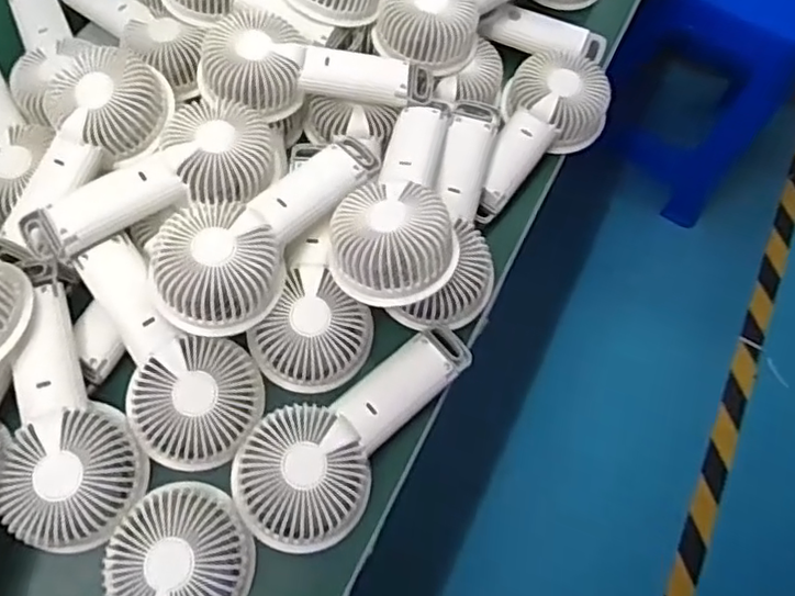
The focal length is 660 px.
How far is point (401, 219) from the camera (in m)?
0.46
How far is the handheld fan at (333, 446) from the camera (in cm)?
43.6
